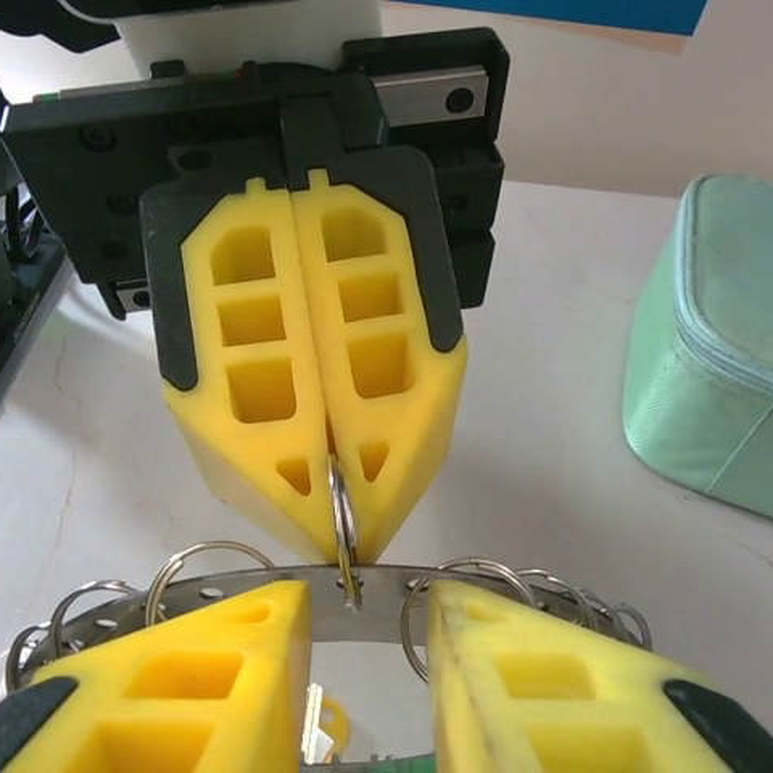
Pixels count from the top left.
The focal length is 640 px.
For the fingertips to be even with the mint-green case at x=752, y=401, the arm must advance 20 centimeters.
